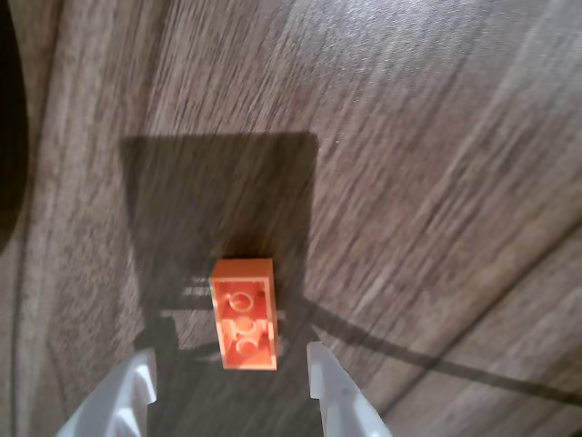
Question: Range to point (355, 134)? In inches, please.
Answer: 3.5 in.

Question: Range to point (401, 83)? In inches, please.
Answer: 3.3 in.

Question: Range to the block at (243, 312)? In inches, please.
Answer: 4.0 in.

